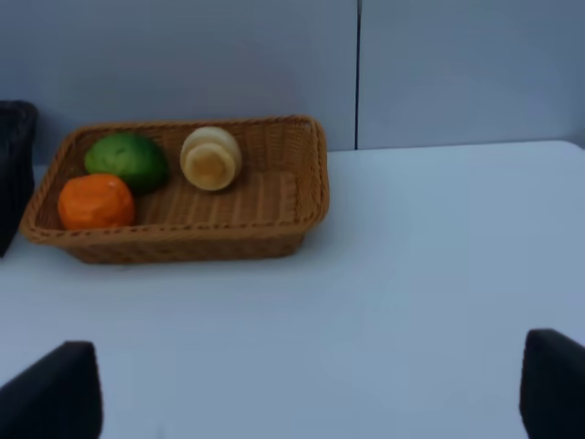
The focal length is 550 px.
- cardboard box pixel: No cardboard box visible.
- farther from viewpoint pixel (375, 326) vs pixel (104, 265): Pixel (104, 265).
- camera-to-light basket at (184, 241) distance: 52 centimetres.
